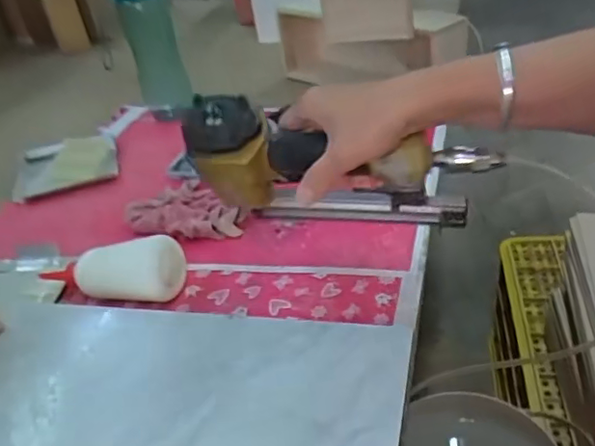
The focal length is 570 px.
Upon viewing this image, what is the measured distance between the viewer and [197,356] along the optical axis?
1.656ft

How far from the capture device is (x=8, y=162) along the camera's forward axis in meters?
0.914

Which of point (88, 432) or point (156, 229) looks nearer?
point (88, 432)

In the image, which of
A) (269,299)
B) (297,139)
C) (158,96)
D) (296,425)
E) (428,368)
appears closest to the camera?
(296,425)

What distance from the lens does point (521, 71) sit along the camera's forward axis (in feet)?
1.279

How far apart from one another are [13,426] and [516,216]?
1.417m

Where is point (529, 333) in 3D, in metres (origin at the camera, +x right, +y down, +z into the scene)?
(0.415, 0.198, 0.969)

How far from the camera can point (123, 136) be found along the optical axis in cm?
95.7

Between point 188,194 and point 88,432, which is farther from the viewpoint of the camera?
point 188,194

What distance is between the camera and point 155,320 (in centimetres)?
54.9

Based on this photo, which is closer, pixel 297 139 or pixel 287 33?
pixel 297 139

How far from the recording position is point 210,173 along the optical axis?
0.473 metres

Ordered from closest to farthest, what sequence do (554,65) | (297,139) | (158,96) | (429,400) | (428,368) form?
(554,65), (297,139), (429,400), (158,96), (428,368)

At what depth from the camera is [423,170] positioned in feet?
1.494

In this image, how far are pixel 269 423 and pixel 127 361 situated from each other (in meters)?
0.146

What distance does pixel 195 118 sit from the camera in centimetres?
45.8

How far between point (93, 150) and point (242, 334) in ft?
1.613

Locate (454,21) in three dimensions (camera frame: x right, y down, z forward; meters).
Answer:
(0.233, -0.299, 0.826)

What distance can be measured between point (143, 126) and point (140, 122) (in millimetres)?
12

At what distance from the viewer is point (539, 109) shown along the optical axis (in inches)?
15.06

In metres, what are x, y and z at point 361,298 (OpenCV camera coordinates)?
(0.062, 0.072, 0.543)

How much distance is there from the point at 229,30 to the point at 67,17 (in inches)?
14.52

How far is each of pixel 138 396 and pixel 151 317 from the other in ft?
0.303
